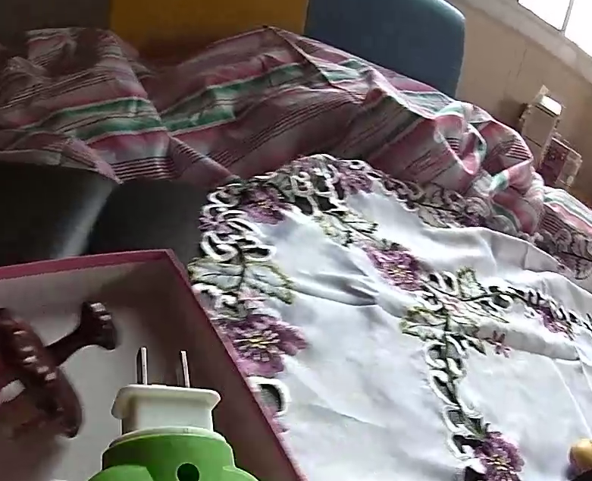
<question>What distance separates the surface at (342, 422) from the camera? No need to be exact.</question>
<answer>Approximately 25cm.</answer>
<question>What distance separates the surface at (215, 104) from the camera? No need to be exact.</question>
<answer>Approximately 67cm.</answer>
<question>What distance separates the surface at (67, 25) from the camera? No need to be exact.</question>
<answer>Approximately 79cm.</answer>
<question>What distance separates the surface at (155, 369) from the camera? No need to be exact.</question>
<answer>Approximately 23cm.</answer>
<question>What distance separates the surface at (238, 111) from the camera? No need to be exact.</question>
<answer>Approximately 68cm.</answer>
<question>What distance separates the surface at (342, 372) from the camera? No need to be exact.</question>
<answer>Approximately 29cm.</answer>
